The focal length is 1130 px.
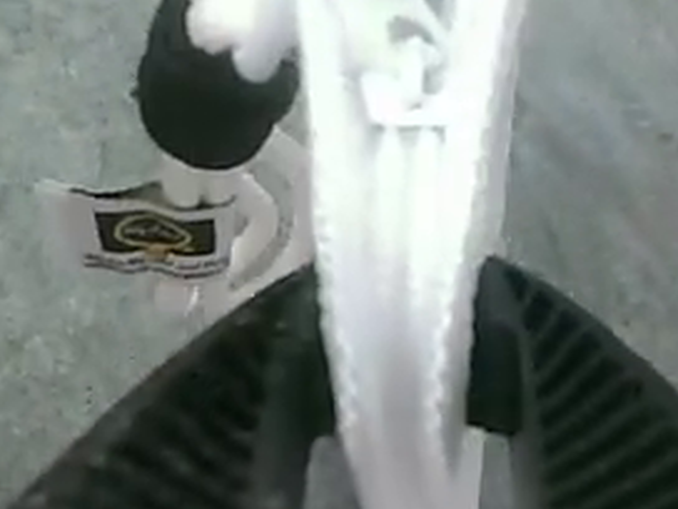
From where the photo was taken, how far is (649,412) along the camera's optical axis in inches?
4.14

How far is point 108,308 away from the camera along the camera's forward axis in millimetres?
309

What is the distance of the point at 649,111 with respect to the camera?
12.48 inches

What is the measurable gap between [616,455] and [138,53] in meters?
0.240

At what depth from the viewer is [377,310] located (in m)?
0.123

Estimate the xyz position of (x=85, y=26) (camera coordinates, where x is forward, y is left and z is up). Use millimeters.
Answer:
(314, 68, 62)

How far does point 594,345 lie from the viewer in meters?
0.115

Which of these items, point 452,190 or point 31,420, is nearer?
point 452,190

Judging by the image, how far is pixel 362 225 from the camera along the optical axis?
12.4 cm

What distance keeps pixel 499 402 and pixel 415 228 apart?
0.021 m

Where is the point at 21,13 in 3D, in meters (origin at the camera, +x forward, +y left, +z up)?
(0.314, 0.085, 0.065)

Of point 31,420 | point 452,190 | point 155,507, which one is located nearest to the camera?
point 155,507

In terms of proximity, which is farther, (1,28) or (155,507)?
(1,28)

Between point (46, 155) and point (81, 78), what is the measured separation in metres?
0.023

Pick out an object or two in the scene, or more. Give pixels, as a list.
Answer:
- small tag [148,228]
- black bead [208,81]

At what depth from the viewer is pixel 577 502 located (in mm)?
96

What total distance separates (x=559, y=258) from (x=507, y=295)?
0.634 ft

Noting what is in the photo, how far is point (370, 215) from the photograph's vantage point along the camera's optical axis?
12.5 centimetres
